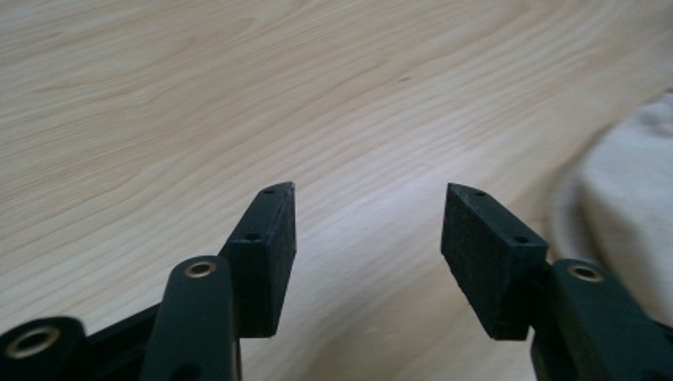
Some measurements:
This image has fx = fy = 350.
Between point (75, 170) and point (649, 280), what's closest to the camera? point (649, 280)
Camera distance of point (402, 332)? 13.0 cm
Out of point (397, 72) and point (332, 267), which one is the farther away? point (397, 72)
In three-dimensional space, how far apart are point (332, 267) and point (102, 173)? 12.5 cm
